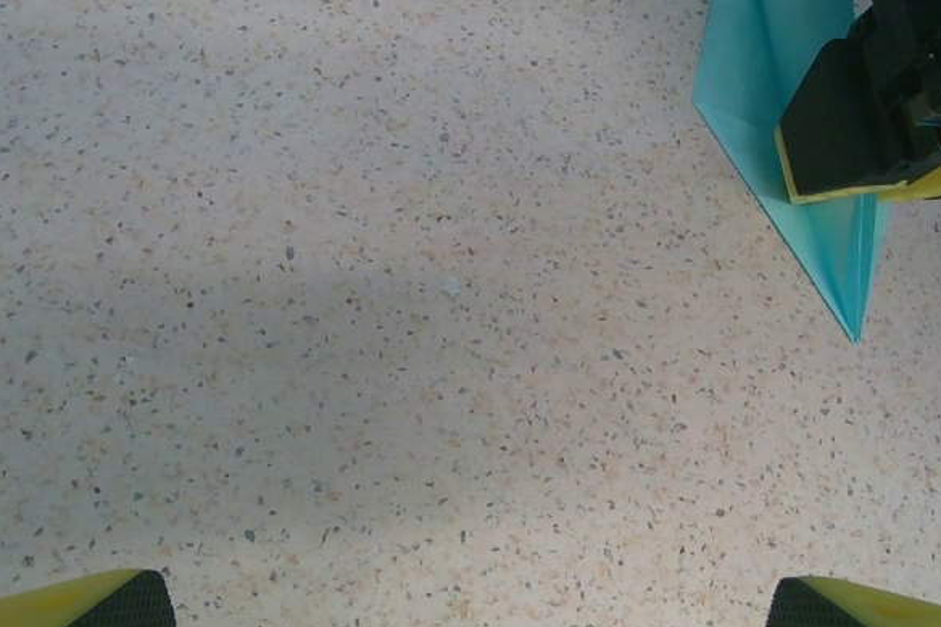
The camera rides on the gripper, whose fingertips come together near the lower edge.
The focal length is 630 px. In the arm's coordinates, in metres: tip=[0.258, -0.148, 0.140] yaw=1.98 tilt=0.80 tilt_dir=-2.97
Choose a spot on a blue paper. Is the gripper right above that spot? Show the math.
Blue paper: pixel (767, 34)
Where the gripper would land: (382, 582)
Error right in the picture ~ 0.188 m
Error up in the picture ~ 0.270 m
Picture right, in the arm's axes = (cos(yaw), sin(yaw)) = (cos(1.98), sin(1.98)) = (-0.398, 0.917)
Picture up, in the arm's axes = (-sin(yaw), cos(yaw)) = (-0.917, -0.398)
Move = error right * picture right + error up * picture up = 0.188 * (-0.398, 0.917) + 0.270 * (-0.917, -0.398) = (-0.322, 0.065) m
New position = tip + move = (0.258, -0.148) + (-0.322, 0.065) = (-0.064, -0.083) m
Distance to move = sqrt((-0.322)**2 + 0.065**2) = 0.328 m
Lined up (within 0.02 m)? 0.328 >= 0.02, so no
